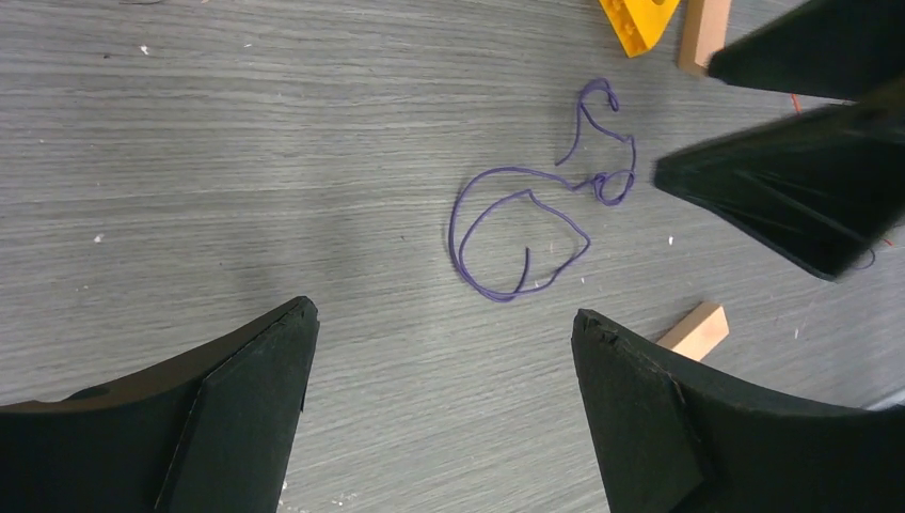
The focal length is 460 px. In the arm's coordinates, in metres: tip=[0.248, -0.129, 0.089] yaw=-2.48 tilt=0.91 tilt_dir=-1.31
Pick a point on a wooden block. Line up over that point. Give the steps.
Wooden block: pixel (699, 331)
Going straight down, the gripper lands at: (370, 287)
Error right in the image ≈ 0.225 m
Error up in the image ≈ -0.042 m
Image right, in the arm's axes = (cos(yaw), sin(yaw)) = (cos(-2.48), sin(-2.48)) = (-0.789, -0.614)
Image up, in the arm's axes = (-sin(yaw), cos(yaw)) = (0.614, -0.789)
Move = error right × image right + error up × image up = 0.225 × (-0.789, -0.614) + (-0.042) × (0.614, -0.789) = (-0.203, -0.105) m
Goal = tip + move = (0.248, -0.129) + (-0.203, -0.105) = (0.045, -0.234) m
Distance to move = √((-0.203)² + (-0.105)²) = 0.229 m
Lined up before moving (within 0.02 m)? 0.229 ≥ 0.02, so no
